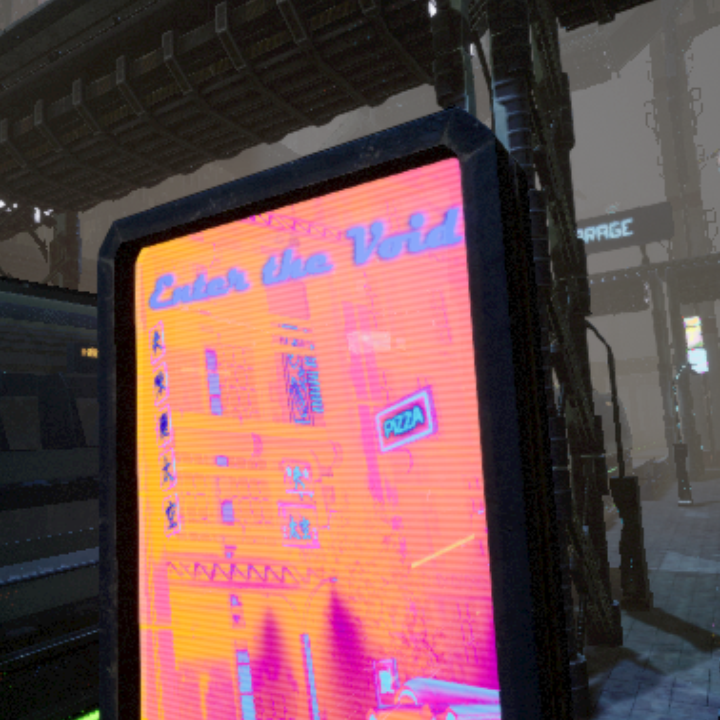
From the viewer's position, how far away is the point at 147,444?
3724 millimetres

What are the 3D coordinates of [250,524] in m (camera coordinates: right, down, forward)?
(-1.83, 2.78, 10.29)

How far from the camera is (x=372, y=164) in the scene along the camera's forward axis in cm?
263

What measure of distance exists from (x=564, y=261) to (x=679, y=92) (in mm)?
38031

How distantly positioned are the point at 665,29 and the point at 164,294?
149 feet

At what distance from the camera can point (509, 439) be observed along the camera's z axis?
222cm

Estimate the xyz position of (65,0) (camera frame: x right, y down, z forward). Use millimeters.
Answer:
(-5575, -6813, 11831)

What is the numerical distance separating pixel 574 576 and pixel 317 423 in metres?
4.38

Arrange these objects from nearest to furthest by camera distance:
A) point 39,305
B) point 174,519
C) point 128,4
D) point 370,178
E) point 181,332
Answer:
1. point 370,178
2. point 174,519
3. point 39,305
4. point 181,332
5. point 128,4

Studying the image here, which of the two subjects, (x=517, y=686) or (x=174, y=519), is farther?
(x=174, y=519)

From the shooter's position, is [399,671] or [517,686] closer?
[517,686]

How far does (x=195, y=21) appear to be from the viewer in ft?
37.3

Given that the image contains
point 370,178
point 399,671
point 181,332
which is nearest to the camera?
point 370,178

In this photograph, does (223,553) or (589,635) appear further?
(589,635)

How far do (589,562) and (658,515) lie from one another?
16.2m

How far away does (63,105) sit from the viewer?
1321 cm

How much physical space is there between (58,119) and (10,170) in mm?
2627

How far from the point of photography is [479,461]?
8.13 meters

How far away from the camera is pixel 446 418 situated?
12.5m

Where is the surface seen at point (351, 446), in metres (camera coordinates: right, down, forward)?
(-0.12, 1.34, 9.36)

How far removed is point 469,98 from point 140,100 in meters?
7.04

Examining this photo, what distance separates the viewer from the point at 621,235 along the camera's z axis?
3300cm

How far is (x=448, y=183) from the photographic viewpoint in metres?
2.85
